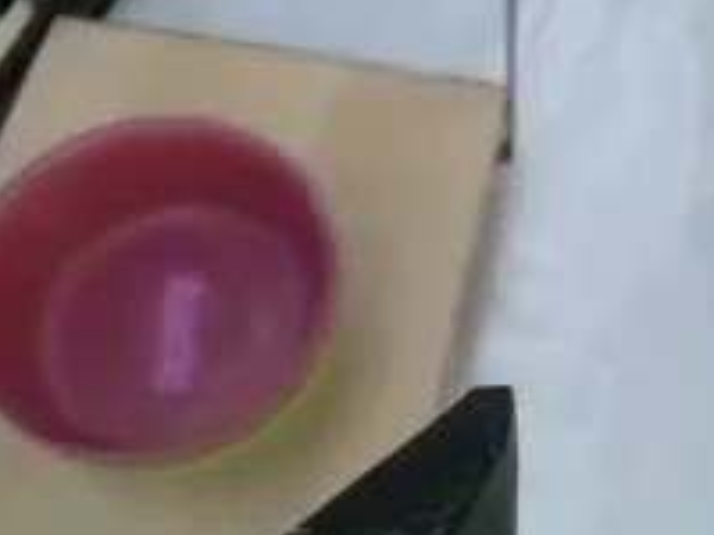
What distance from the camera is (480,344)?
488 mm

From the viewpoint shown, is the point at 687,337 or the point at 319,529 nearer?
the point at 319,529

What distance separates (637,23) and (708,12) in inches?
1.46

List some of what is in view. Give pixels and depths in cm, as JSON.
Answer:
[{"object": "magenta bowl", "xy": [148, 287], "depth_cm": 43.8}]

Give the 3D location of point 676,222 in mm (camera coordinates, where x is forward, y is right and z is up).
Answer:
(502, 144, 20)

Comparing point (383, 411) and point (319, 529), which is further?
point (383, 411)

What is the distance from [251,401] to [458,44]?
0.23 m

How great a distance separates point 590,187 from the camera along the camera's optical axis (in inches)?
20.26

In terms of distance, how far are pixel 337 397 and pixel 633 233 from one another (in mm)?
159

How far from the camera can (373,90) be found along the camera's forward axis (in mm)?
484

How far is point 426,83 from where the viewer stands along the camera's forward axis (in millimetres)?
481

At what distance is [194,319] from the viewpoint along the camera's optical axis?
434 mm

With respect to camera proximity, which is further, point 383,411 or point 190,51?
point 190,51

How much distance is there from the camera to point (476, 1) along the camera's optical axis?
56.7 centimetres

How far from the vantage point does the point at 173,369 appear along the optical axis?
0.42 m

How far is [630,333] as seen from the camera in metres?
0.48

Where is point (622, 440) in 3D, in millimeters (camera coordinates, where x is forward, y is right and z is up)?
(462, 109, -71)

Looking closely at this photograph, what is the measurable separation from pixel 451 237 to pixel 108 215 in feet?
0.41
